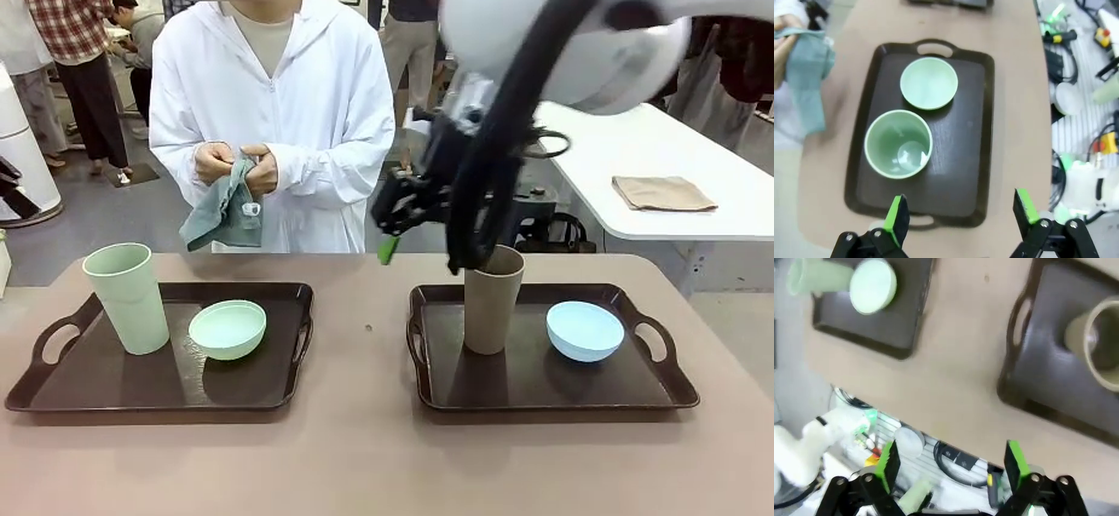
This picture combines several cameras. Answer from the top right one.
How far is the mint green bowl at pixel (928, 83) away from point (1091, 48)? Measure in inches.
33 in

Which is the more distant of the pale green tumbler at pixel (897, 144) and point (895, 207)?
the pale green tumbler at pixel (897, 144)

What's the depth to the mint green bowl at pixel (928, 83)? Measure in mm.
413 mm

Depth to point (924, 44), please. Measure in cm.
46 cm

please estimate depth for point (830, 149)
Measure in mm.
391 mm

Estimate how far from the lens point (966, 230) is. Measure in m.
0.37 m

